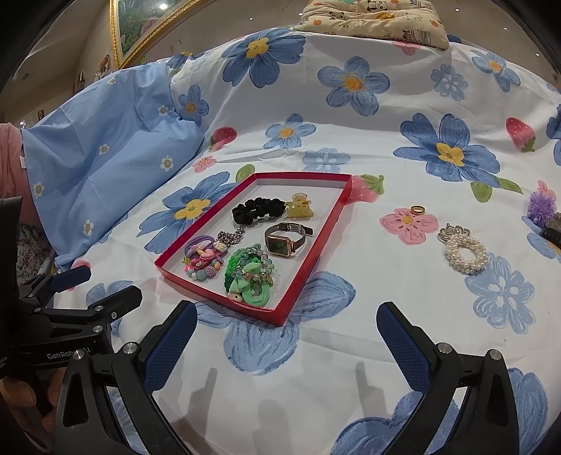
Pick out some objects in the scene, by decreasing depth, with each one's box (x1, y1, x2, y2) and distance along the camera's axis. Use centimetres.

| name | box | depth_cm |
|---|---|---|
| red shallow box | [155, 172, 352, 326] | 37.0 |
| black scrunchie | [232, 197, 285, 225] | 33.3 |
| silver chain bracelet | [216, 227, 245, 248] | 31.6 |
| gold ring | [410, 205, 425, 215] | 27.3 |
| colorful beaded hair tie | [183, 236, 228, 282] | 27.1 |
| wristwatch | [265, 223, 313, 258] | 26.1 |
| green hair tie | [224, 248, 246, 292] | 26.0 |
| colorful beaded hair tie | [224, 244, 274, 307] | 21.7 |
| green hair tie | [242, 282, 270, 307] | 21.0 |
| pearl bracelet | [438, 223, 488, 274] | 20.6 |

